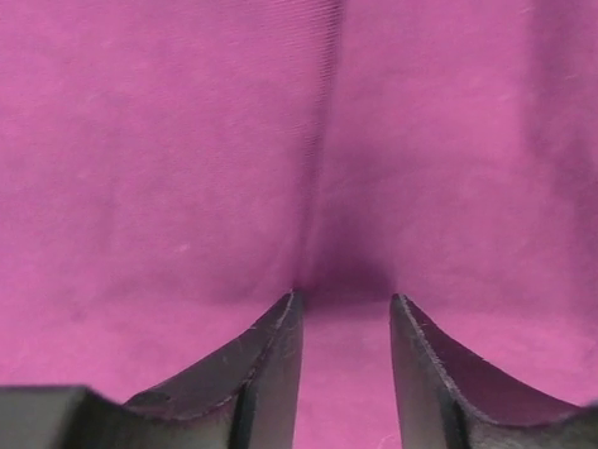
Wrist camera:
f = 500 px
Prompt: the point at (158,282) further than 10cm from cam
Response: Yes.

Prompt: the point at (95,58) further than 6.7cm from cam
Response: Yes.

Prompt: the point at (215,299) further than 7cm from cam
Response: Yes.

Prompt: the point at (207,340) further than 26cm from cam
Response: No.

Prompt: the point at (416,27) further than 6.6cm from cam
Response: Yes.

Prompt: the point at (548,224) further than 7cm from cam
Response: Yes.

